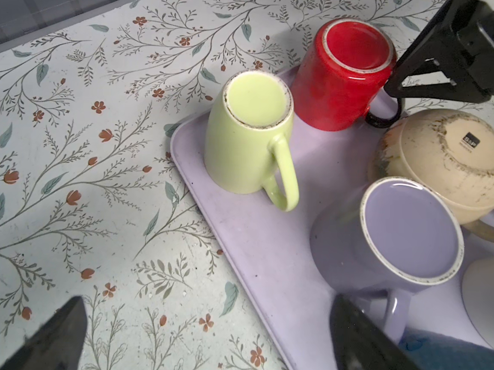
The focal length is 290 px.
If the photo were read like a map with north at the top, which of the green mug at 251,116 or the red mug at 350,58 would be further south?
Answer: The green mug.
To make space for a caption beside the red mug at 350,58, away from the green mug at 251,116, should the image be padded on the left or right edge?
Answer: Right.
Which way could the green mug at 251,116 slide in the image and risk hitting the red mug at 350,58, right or left?
Answer: Right.
